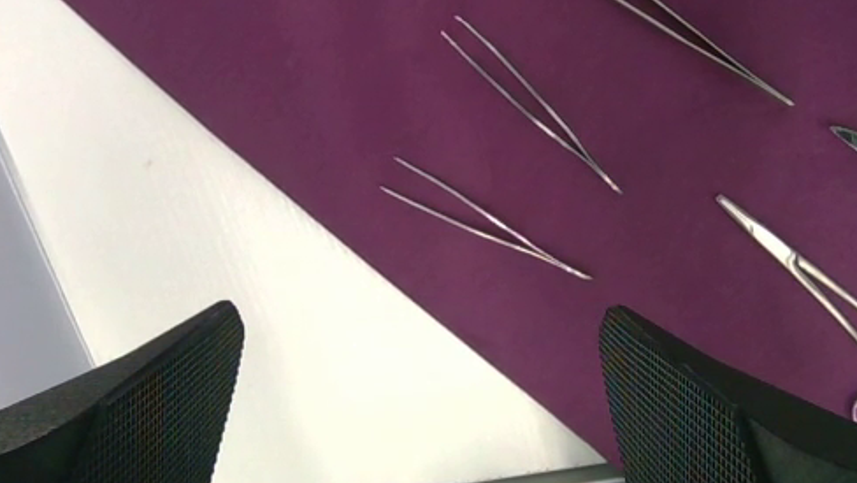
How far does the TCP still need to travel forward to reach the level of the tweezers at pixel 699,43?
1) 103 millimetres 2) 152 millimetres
2)
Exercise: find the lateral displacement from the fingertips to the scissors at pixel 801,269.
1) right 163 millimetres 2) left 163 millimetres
1)
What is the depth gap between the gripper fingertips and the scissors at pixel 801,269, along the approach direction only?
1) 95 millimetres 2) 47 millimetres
1)
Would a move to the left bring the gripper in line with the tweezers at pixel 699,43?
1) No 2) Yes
1)
